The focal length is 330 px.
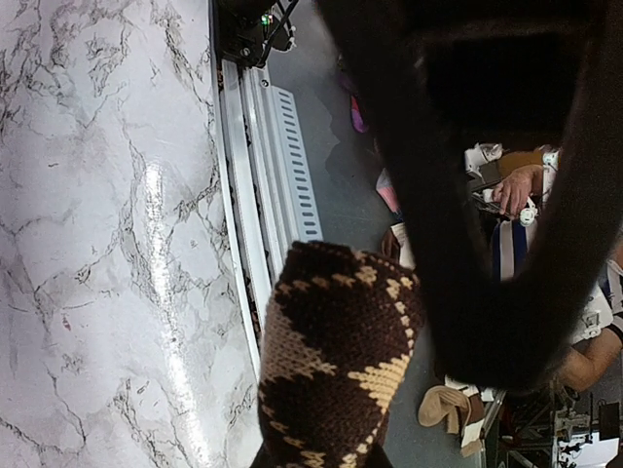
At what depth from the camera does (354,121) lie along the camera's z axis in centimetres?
50.0

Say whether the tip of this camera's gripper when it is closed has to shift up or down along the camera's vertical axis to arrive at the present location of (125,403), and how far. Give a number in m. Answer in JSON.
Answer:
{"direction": "down", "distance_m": 0.059}

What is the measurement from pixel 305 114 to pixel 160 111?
206 millimetres

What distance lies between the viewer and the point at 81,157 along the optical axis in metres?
0.198

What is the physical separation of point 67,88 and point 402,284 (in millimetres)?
288

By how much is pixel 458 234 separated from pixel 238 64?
389mm

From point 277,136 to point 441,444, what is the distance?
55.7 centimetres

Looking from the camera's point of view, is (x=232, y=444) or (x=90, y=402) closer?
(x=90, y=402)

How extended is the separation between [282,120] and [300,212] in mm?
116

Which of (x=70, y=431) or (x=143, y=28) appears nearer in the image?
(x=70, y=431)

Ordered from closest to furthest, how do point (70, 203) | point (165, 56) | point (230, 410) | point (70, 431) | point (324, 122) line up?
point (70, 431)
point (70, 203)
point (230, 410)
point (165, 56)
point (324, 122)

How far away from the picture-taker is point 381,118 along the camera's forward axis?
1.69 inches

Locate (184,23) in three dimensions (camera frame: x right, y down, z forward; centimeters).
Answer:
(-15.0, -24.4, 29.4)

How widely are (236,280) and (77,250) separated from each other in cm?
13.8

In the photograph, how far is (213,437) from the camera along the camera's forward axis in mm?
221

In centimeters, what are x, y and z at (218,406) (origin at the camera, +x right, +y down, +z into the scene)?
(-8.0, 13.3, 23.4)

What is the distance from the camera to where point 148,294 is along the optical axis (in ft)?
0.716

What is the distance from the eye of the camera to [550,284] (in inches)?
1.30

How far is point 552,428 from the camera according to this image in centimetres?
214.6

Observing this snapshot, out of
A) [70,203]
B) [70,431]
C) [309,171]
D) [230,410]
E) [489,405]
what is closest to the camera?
[70,431]

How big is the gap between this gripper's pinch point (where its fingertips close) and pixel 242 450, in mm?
200

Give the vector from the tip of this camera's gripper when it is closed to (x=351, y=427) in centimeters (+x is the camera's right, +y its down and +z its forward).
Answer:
(0.6, -1.6, -3.5)

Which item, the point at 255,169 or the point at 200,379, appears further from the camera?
the point at 255,169

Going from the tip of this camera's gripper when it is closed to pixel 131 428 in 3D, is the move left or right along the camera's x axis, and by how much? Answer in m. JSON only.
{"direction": "left", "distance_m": 0.131}

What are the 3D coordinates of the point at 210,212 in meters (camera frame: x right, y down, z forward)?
(-0.093, -0.025, 0.276)

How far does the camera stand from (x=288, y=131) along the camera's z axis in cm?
38.1

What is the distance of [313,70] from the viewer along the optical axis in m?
0.458
